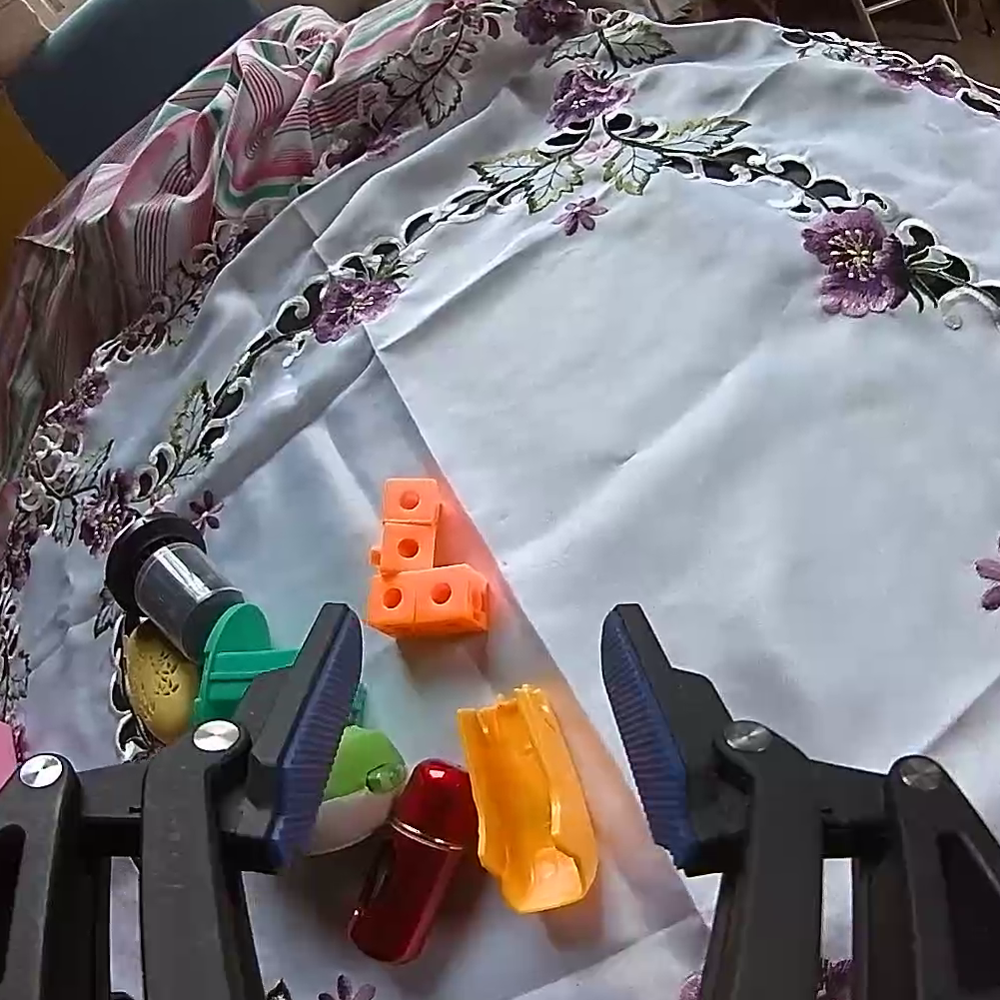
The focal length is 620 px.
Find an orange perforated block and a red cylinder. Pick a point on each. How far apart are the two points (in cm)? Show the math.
Orange perforated block: pixel (407, 547), depth: about 22.7 cm
Red cylinder: pixel (430, 831), depth: about 15.8 cm
Gap in the image plane: about 7.8 cm
Depth gap = 22.7 - 15.8 = 6.9 cm
Distance = sqrt(gap in the image plane^2 + depth gap^2) = sqrt(7.8^2 + 6.9^2) = 10.4 cm
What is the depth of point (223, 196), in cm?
44.4
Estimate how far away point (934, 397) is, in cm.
17.3
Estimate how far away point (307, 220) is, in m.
0.41
